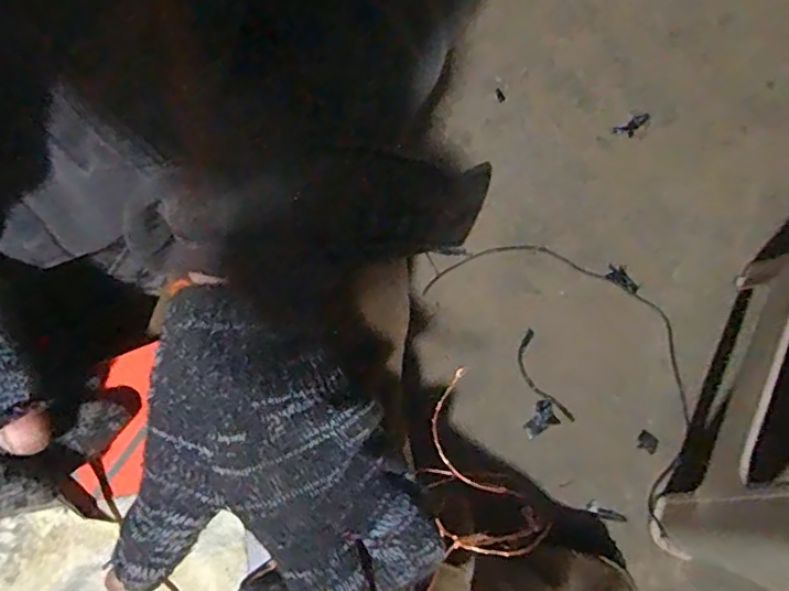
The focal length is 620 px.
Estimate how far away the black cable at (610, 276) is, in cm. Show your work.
Edge pixels: (422, 290), (661, 525)
Physical size ≈ 39.3 cm
Size in the image = √((661 - 422)² + (525 - 290)²) = 335 px
Distance from the camera = focal length · physical size / size in the image = 620 · 39.3 / 335 = 72.7 cm
